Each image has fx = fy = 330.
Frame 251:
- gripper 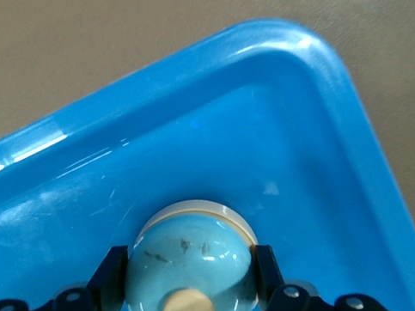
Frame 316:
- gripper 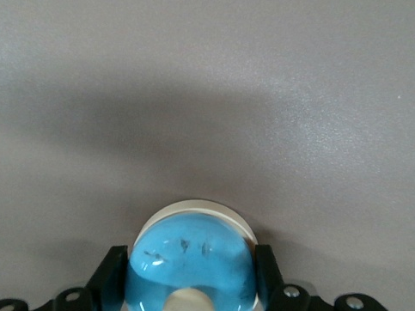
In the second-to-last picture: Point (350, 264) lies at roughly 17.6 cm from the camera.
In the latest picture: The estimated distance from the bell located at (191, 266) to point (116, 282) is 3.3 cm.
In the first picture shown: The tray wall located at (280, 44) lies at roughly 13.5 cm from the camera.
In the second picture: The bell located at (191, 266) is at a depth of 12.9 cm.
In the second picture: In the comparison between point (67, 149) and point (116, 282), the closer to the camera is point (116, 282).
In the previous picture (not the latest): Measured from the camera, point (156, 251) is 13.8 cm away.
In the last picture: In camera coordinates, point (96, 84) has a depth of 15.9 cm.
